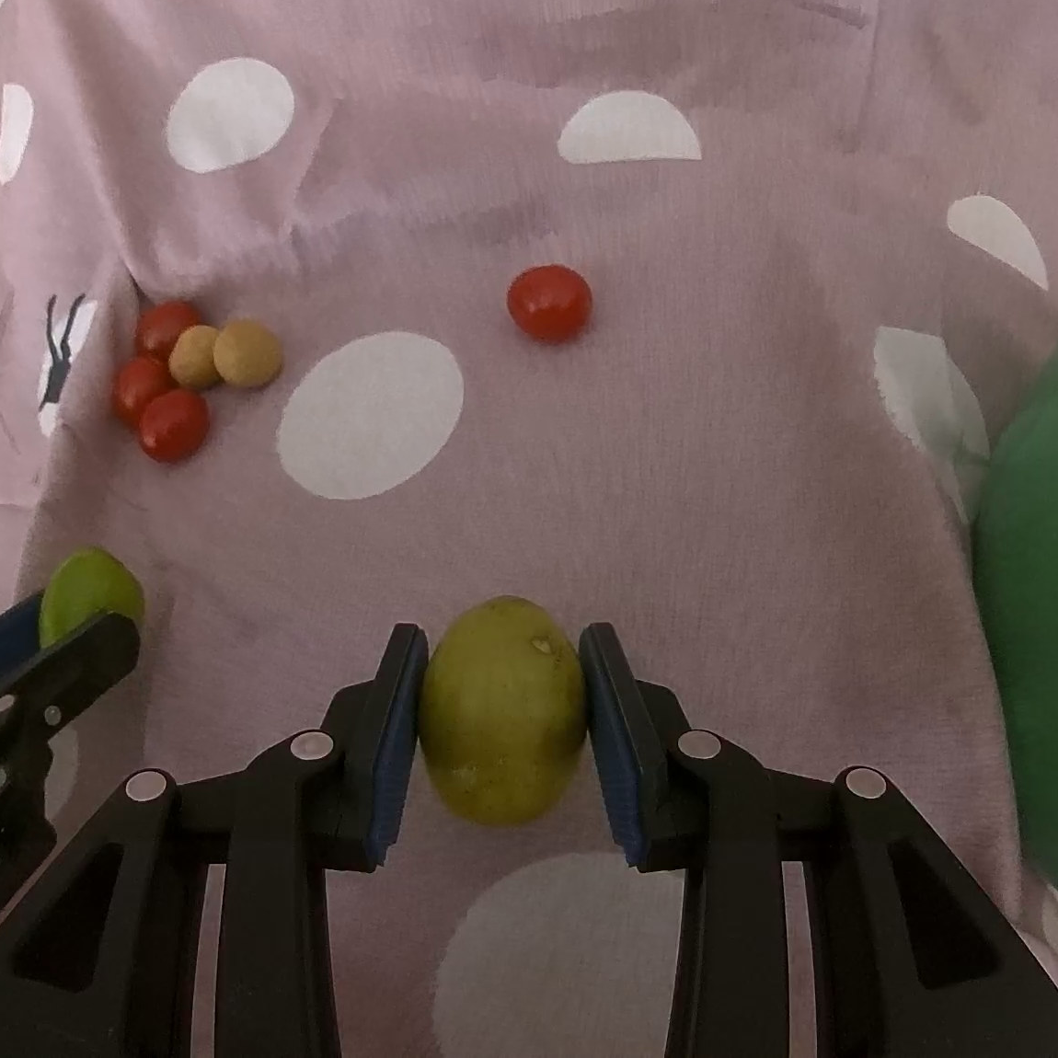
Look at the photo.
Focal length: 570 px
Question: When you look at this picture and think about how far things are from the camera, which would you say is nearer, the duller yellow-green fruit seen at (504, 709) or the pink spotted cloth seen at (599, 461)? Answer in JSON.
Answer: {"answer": "duller yellow-green fruit"}

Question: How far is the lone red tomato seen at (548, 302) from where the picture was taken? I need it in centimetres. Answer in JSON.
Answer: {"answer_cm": 17.7}

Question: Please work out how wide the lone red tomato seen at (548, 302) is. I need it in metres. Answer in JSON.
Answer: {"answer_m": 0.029}

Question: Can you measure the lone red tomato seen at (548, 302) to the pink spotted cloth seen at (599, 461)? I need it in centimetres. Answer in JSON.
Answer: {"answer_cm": 5.5}

